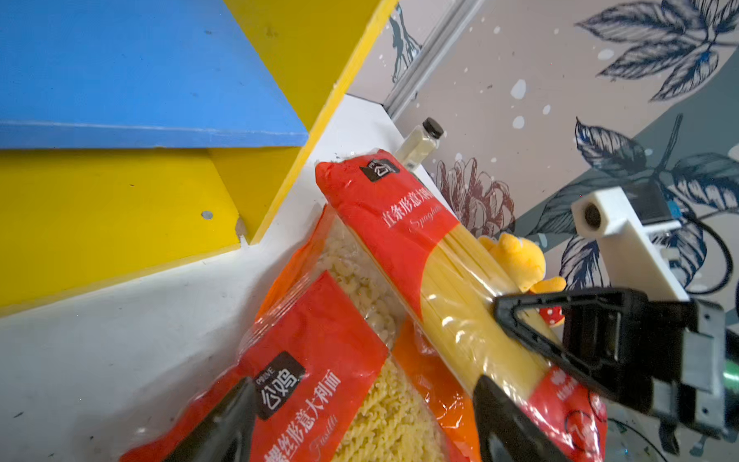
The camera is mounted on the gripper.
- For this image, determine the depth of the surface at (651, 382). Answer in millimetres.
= 158
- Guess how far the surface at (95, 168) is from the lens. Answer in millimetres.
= 225
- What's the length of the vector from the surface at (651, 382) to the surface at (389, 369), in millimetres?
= 167
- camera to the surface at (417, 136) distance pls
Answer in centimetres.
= 54.2
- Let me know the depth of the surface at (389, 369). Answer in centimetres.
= 24.3
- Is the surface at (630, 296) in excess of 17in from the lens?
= Nope
